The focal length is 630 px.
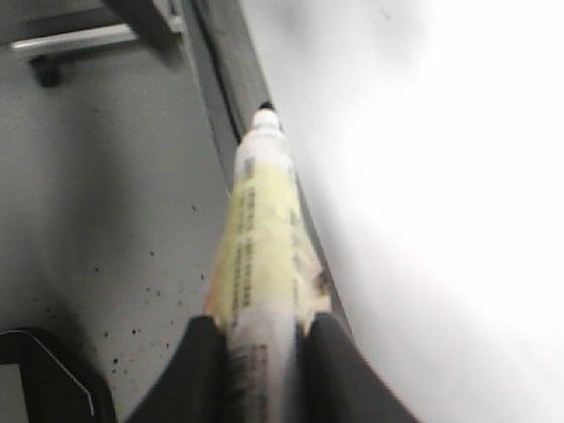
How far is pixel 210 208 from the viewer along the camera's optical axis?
3.942 feet

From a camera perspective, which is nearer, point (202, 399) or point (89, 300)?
point (202, 399)

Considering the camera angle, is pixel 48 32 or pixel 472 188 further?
pixel 48 32

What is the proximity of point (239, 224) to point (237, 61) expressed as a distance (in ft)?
0.660

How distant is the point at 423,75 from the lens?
249 millimetres

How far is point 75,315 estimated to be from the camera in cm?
110.8

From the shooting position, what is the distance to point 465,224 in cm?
23.4

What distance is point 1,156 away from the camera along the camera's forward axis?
1211 millimetres

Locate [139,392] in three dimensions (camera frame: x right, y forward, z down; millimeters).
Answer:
(-240, 1065, 304)

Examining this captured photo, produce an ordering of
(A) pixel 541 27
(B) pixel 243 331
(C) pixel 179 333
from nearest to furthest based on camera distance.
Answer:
(B) pixel 243 331 < (A) pixel 541 27 < (C) pixel 179 333

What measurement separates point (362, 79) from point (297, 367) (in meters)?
0.187

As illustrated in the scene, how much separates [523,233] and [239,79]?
0.159 m

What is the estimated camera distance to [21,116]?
124.4 cm

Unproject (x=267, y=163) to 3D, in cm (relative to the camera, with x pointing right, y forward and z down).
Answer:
(-0.3, 14.9, -1.1)

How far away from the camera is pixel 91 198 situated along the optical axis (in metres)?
1.193

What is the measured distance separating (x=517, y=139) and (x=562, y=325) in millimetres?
64

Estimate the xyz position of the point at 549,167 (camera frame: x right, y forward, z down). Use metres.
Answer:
(0.090, 0.215, -0.015)

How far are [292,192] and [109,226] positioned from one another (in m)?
1.080

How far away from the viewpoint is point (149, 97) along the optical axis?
4.203ft

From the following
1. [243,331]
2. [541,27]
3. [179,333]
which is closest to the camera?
[243,331]

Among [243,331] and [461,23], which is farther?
[461,23]

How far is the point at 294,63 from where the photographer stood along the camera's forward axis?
29.6 cm

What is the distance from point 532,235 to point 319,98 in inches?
4.44
